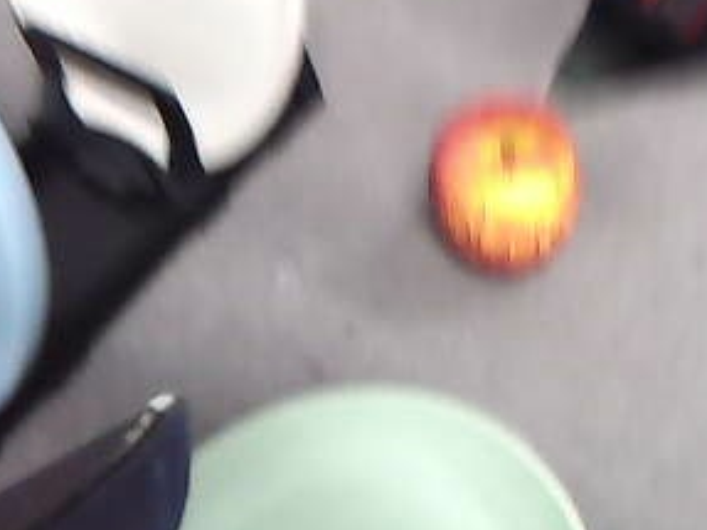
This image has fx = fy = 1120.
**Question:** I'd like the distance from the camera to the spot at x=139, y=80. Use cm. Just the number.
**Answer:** 54.3

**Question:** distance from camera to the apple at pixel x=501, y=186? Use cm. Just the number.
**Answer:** 48.3

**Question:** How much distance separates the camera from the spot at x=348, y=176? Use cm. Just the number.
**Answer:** 58.5

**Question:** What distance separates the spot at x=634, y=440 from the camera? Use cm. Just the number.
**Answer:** 47.2

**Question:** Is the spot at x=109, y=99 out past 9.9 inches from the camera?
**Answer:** Yes

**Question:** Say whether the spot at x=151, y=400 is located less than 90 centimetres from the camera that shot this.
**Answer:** Yes

